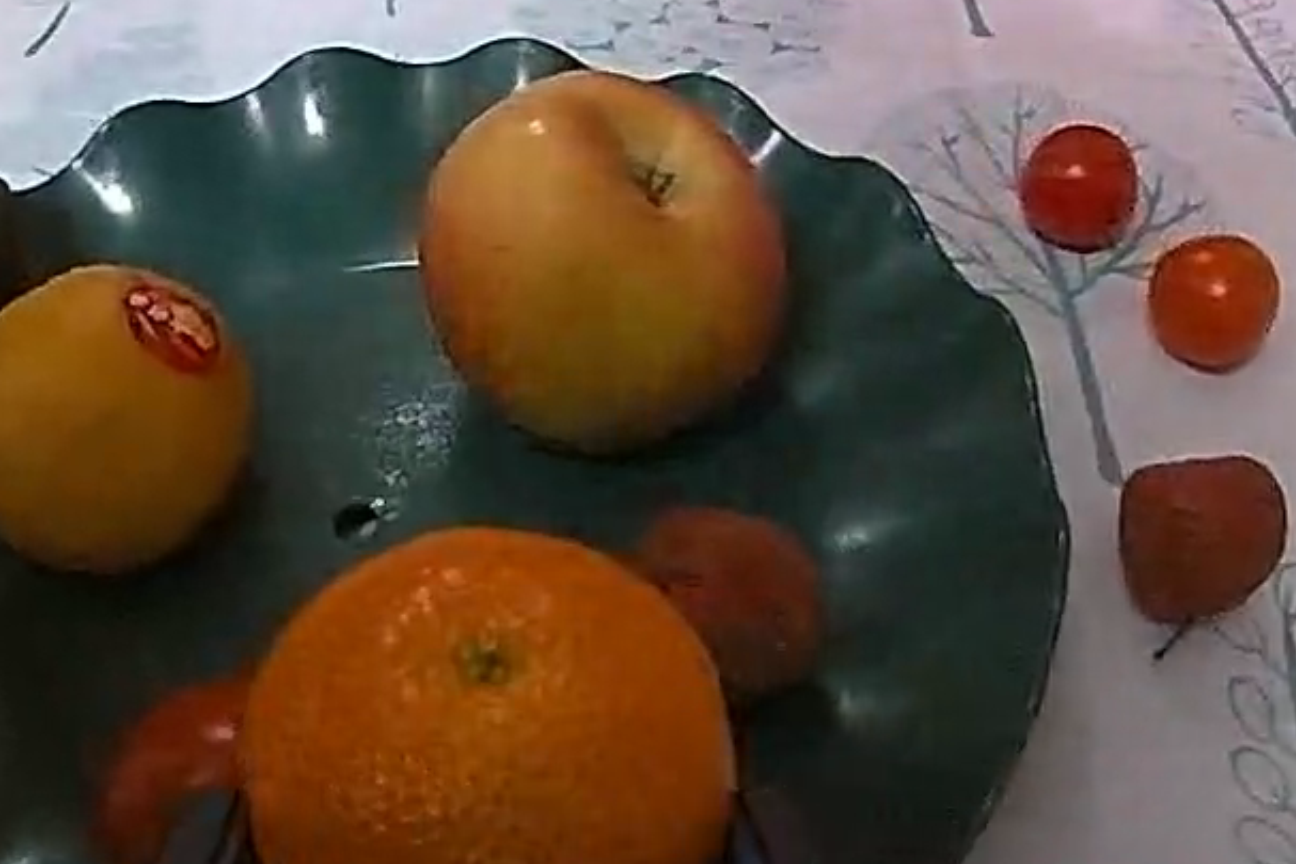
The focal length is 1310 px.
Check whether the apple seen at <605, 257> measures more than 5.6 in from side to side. no
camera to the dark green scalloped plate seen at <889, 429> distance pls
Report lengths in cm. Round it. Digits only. 23
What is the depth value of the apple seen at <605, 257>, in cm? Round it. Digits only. 20
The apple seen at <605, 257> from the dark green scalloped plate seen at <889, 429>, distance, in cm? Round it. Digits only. 7
